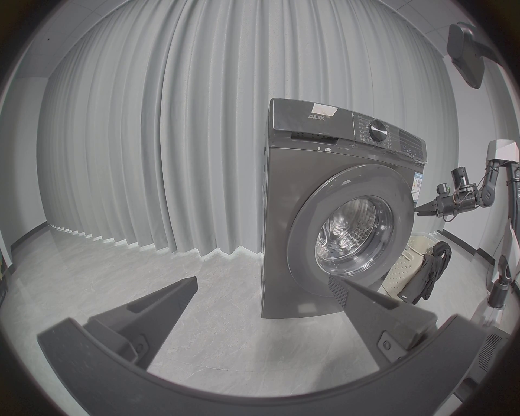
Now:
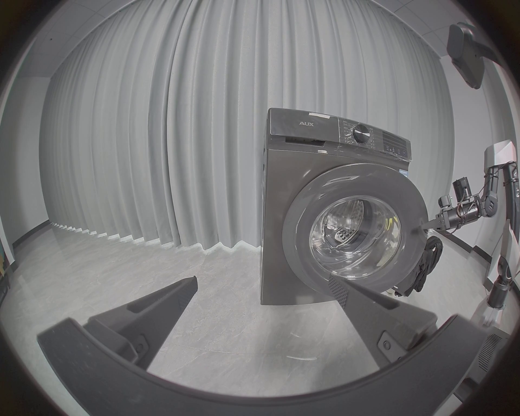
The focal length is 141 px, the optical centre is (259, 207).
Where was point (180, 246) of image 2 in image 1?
[176, 252]
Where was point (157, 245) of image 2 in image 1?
[152, 250]
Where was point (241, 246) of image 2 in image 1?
[240, 252]
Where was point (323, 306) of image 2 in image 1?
[328, 318]
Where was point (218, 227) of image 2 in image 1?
[216, 232]
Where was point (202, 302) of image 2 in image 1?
[198, 315]
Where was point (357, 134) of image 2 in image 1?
[373, 131]
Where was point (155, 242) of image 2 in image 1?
[149, 247]
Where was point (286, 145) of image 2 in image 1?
[291, 143]
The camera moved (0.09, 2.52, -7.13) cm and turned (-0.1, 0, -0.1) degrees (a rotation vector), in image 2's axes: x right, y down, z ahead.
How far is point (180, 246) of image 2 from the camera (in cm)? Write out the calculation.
Match in image 1: (176, 252)
Lens distortion: too large to triangulate
Depth: about 106.3 cm
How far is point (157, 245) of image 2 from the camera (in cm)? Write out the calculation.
Match in image 1: (152, 250)
Lens distortion: too large to triangulate
Depth: about 105.7 cm
